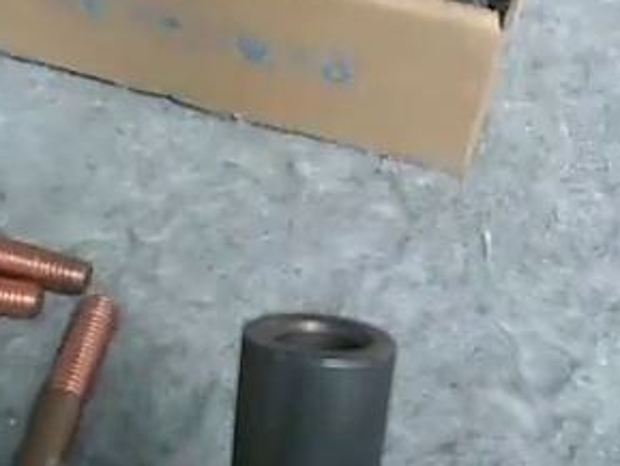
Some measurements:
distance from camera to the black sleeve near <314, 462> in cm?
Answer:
11.0 centimeters
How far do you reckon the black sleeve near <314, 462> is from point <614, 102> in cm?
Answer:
20.3 centimeters
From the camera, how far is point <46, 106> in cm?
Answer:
27.4 centimeters
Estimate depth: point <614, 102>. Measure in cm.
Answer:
28.2 centimeters
